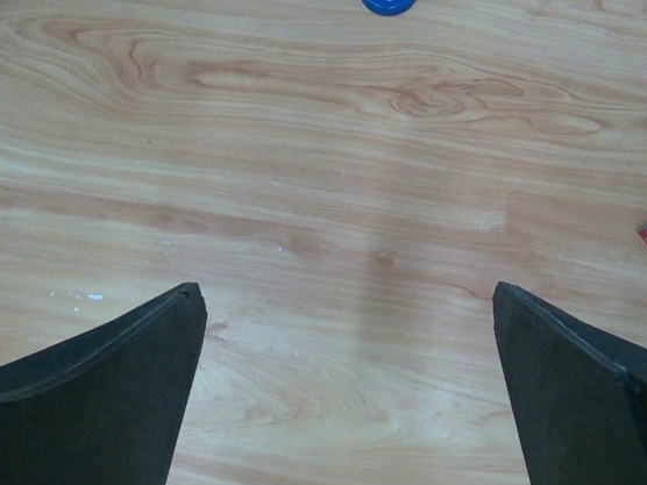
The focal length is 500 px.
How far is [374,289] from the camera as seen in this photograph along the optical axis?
29.6 cm

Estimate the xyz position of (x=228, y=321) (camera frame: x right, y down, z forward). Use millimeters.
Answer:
(-56, 47, 300)

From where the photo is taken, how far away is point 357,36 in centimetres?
31.4

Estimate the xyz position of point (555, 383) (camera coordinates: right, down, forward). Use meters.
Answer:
(0.049, 0.030, 0.102)

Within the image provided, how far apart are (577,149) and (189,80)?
0.245 m

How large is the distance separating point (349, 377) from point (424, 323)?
54 mm

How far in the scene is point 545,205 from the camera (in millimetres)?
293

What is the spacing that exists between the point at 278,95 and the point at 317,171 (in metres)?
0.055

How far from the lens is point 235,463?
0.953ft

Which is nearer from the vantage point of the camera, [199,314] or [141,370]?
[141,370]

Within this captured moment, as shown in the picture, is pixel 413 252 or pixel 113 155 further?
pixel 113 155

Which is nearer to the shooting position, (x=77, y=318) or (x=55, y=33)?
(x=77, y=318)

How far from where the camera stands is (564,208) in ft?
0.958

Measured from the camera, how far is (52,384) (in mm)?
80

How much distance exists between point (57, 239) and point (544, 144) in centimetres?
30.4

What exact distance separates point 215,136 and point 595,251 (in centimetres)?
24.0

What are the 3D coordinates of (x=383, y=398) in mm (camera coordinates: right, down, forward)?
(35, 90, 288)

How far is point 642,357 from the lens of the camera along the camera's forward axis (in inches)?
3.38

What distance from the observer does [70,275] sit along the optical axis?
311 mm

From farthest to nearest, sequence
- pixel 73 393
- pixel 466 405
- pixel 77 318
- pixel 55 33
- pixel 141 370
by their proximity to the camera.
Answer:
pixel 55 33, pixel 77 318, pixel 466 405, pixel 141 370, pixel 73 393

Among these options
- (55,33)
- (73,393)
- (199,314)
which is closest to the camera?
(73,393)

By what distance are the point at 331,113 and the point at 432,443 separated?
205mm

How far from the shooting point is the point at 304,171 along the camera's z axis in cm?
30.7
